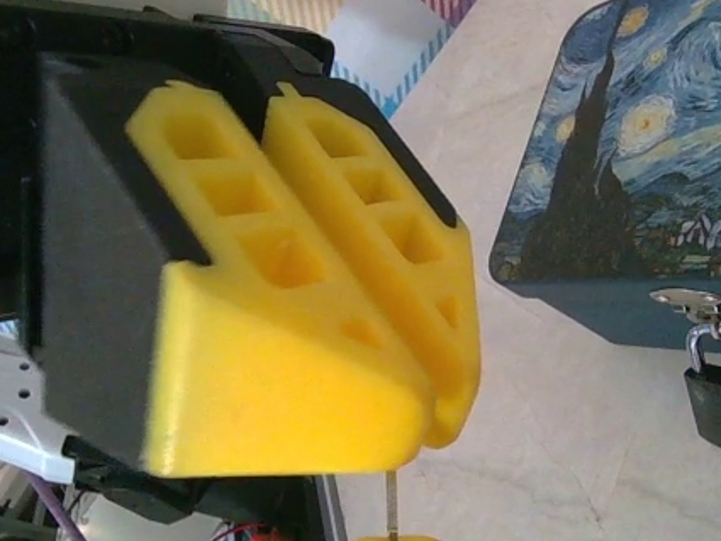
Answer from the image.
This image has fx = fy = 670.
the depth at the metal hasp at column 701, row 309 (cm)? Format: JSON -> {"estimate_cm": 20.6}
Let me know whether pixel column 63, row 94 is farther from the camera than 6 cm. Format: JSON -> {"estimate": true}
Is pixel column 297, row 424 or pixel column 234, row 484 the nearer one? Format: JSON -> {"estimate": "pixel column 297, row 424"}
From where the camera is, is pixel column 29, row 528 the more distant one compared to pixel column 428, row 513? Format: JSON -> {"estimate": true}
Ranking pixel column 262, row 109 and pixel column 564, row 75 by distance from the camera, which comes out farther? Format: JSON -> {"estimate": "pixel column 564, row 75"}
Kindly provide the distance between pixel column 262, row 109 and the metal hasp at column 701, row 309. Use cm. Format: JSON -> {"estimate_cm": 15.8}
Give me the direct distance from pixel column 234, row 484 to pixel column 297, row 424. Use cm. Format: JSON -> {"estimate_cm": 36.6}
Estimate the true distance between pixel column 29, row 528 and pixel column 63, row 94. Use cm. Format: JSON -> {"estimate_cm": 384.3}
